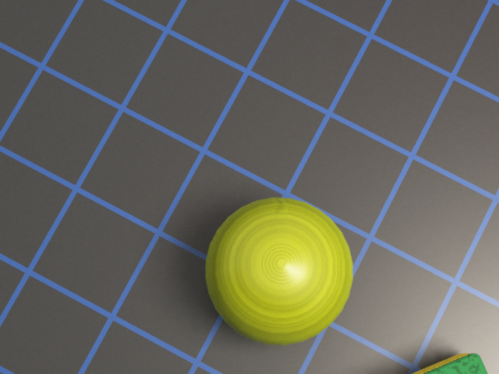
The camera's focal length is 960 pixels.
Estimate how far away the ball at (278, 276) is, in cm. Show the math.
Real size ≈ 6.9 cm
Endpoints: (278, 198), (278, 344)
Size in the image = 344 - 198 = 146 px
Depth = focal length * real size / size in the image = 960 * 6.9 / 146 = 45.4 cm
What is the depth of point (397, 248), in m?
0.504
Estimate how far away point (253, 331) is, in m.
0.445
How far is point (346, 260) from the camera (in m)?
0.449
